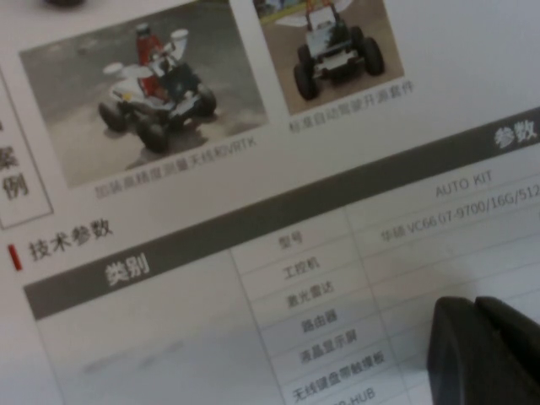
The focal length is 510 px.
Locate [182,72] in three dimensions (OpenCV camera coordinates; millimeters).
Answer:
(-19, -30, 113)

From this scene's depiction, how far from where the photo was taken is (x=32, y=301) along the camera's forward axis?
111 millimetres

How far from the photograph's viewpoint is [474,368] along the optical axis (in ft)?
0.267

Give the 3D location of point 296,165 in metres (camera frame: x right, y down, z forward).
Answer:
(0.007, -0.010, 0.115)

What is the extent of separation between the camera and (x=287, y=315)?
0.115m

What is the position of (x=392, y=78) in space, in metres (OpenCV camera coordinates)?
(0.029, -0.030, 0.117)

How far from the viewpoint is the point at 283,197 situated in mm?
114

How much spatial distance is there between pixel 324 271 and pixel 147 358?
1.72 inches

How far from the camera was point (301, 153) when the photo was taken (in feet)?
0.377

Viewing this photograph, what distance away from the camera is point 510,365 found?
0.269ft

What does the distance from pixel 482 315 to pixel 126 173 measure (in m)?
0.079

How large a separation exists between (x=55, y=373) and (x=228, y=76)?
0.075m

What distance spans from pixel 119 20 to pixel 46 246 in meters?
0.051

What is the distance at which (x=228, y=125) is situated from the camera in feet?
0.373

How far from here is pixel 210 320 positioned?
0.113 m

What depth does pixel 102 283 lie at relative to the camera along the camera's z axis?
0.111 metres
